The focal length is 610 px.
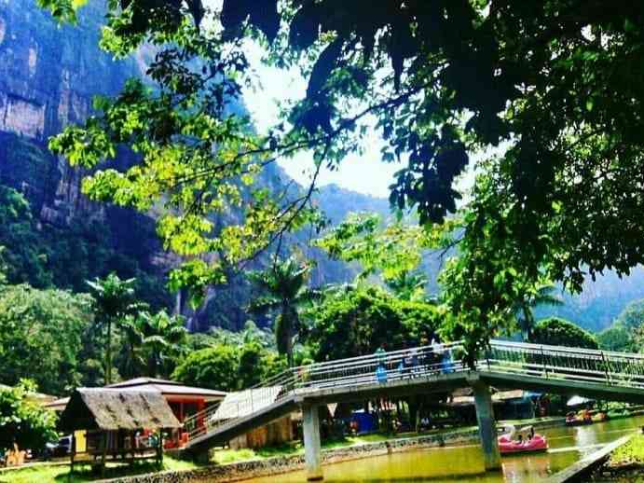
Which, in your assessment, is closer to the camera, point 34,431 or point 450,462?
point 34,431

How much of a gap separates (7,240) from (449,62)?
6644 cm

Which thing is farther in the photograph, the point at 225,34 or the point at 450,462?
the point at 450,462

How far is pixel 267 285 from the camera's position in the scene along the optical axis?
40.3 metres

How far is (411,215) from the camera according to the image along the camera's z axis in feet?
23.9

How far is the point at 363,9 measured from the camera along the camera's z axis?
2.68 metres

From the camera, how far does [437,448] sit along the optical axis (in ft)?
95.1

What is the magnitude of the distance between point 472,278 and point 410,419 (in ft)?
109

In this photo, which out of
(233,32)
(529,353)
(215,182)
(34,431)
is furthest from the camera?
(529,353)

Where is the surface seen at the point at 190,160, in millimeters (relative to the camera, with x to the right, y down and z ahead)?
(-1372, -842, 6315)

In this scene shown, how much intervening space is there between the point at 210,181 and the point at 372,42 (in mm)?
3739

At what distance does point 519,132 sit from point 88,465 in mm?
18456

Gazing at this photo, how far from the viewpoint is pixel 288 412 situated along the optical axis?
74.5ft

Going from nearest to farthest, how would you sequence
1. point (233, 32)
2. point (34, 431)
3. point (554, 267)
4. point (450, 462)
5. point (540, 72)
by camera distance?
point (233, 32)
point (540, 72)
point (554, 267)
point (34, 431)
point (450, 462)

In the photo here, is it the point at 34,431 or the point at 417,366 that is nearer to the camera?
the point at 34,431

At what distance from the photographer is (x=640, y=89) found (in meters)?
4.51

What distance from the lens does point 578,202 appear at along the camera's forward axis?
847cm

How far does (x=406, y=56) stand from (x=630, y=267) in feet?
21.8

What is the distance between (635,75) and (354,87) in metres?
2.25

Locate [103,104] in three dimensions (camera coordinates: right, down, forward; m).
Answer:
(-2.00, -1.25, 5.55)

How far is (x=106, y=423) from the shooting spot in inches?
717

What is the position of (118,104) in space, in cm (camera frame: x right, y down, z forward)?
(-184, -124, 548)

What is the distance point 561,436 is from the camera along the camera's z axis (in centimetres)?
2815
